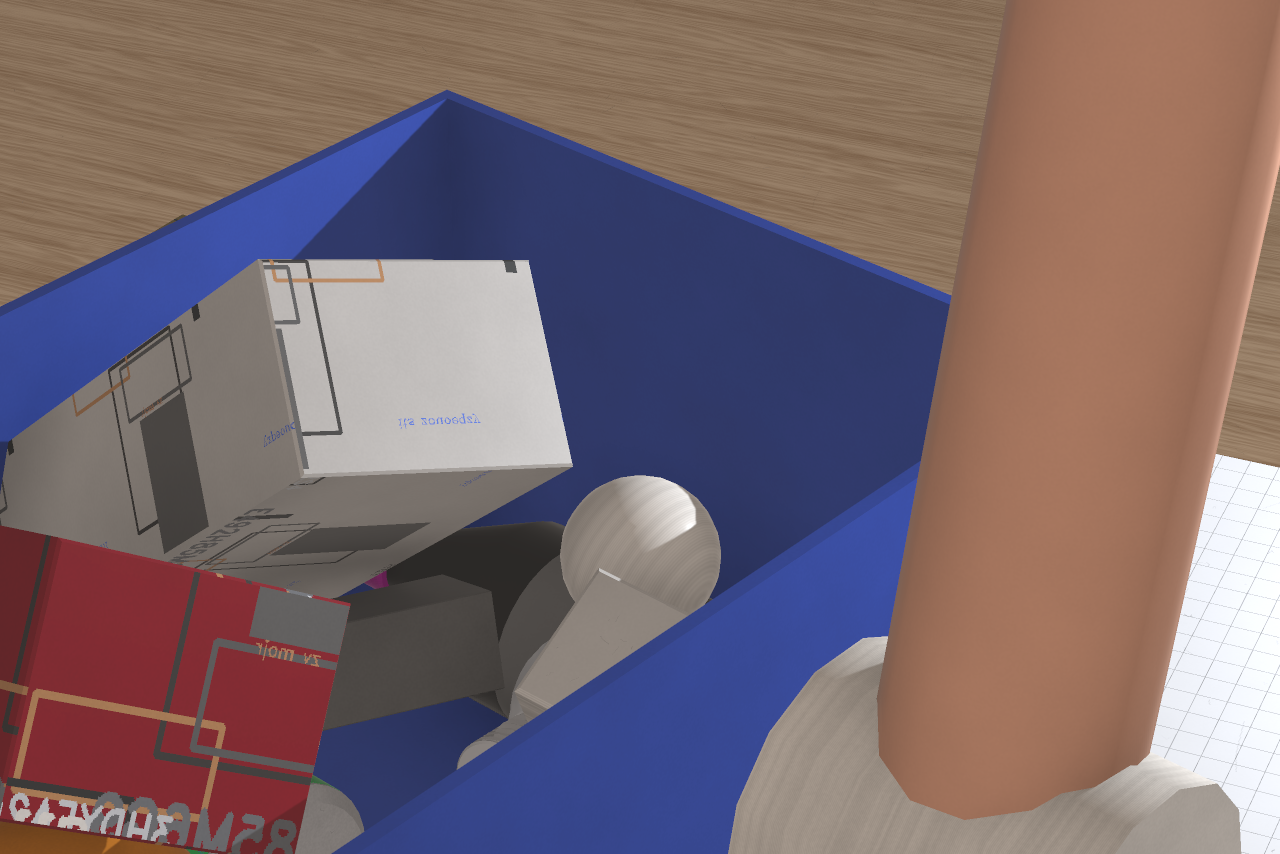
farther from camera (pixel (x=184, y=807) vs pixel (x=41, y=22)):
pixel (x=41, y=22)
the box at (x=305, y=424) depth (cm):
89.3
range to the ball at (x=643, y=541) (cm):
96.4
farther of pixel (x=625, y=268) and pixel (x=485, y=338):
pixel (x=625, y=268)
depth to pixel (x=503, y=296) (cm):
94.5
